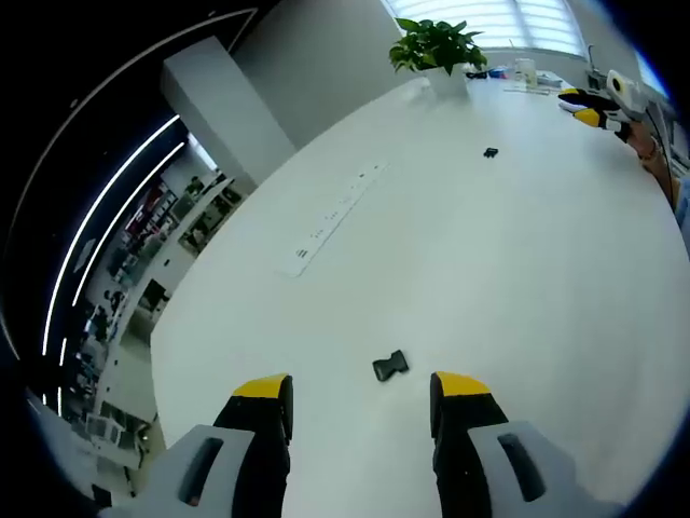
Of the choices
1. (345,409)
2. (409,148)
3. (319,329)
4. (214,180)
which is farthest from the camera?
(214,180)

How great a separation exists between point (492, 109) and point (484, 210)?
44.9 cm

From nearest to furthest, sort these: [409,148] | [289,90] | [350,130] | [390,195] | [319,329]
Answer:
[319,329] → [390,195] → [409,148] → [350,130] → [289,90]

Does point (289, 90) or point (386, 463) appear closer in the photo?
point (386, 463)

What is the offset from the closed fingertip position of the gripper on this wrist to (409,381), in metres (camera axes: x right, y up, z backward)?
(0.047, -0.041, -0.045)

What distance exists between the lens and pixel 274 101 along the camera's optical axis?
238.4 centimetres

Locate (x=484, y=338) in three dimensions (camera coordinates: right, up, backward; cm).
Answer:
(10.7, -5.6, -16.0)

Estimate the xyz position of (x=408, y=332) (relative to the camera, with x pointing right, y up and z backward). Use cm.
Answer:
(4.8, -5.7, -19.8)

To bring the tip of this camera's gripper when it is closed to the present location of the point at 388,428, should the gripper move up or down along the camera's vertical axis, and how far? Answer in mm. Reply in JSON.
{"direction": "down", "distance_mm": 77}

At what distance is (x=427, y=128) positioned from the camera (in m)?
0.463

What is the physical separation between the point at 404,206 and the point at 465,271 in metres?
0.144

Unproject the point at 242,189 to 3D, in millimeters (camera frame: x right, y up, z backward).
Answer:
(-1358, 969, -2381)

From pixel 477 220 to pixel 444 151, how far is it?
0.683 feet

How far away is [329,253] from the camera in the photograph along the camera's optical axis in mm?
322

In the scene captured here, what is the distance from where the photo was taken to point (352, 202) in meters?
0.382

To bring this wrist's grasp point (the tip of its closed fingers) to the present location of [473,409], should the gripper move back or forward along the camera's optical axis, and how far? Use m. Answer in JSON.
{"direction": "back", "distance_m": 0.055}

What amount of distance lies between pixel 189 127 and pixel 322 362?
300.5 cm

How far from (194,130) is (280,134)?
106.3cm

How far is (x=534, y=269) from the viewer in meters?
0.169

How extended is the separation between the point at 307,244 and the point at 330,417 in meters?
0.261

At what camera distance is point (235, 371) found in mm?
263

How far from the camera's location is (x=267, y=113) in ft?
6.348

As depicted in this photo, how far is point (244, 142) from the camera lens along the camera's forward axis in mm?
1877

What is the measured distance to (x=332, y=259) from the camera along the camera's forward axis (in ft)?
1.016

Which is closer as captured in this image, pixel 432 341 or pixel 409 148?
pixel 432 341

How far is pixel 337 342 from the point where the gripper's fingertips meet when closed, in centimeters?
10.4
